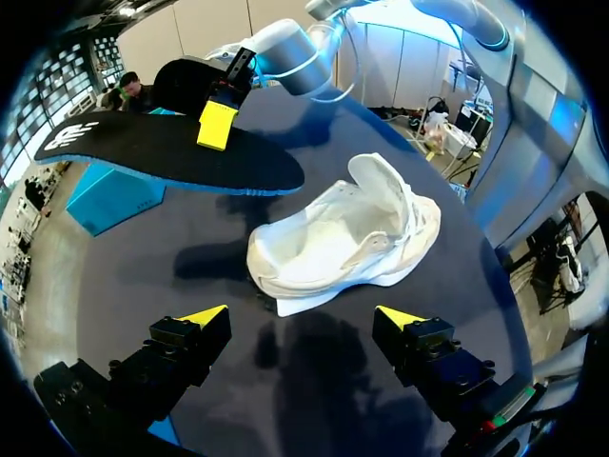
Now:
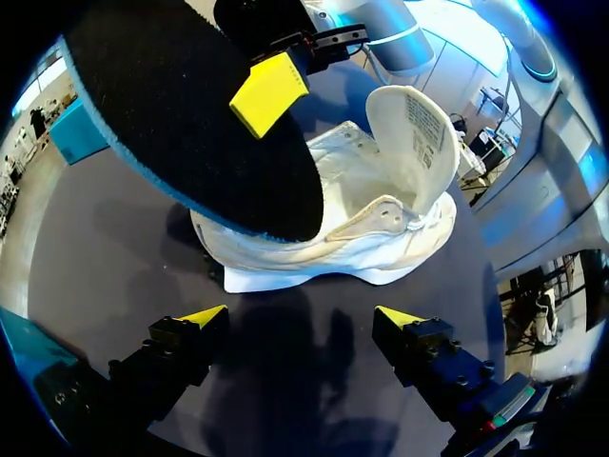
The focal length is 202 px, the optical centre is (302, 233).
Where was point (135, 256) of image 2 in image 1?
[195, 306]
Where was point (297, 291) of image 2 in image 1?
[329, 304]
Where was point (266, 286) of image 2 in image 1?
[308, 305]
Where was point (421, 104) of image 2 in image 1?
[383, 164]
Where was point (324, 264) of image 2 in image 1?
[345, 281]
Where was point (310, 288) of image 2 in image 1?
[339, 300]
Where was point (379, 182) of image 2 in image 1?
[372, 212]
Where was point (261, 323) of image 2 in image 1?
[309, 333]
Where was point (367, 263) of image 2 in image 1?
[375, 273]
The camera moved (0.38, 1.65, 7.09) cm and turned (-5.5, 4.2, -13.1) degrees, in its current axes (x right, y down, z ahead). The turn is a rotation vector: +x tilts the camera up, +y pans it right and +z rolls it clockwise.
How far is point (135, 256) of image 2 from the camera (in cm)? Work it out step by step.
In image 1: (195, 306)
Lens distortion: too large to triangulate
Depth ≈ 17.6 cm
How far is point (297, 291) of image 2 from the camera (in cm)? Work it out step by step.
In image 1: (329, 304)
Lens distortion: small
Corrected for the turn = (329, 304) rotated by (5.5, -4.2, 13.1) degrees = (300, 285)
Shift in y = 285 − 291 = -6 px, too small to triangulate
Depth ≈ 19.0 cm
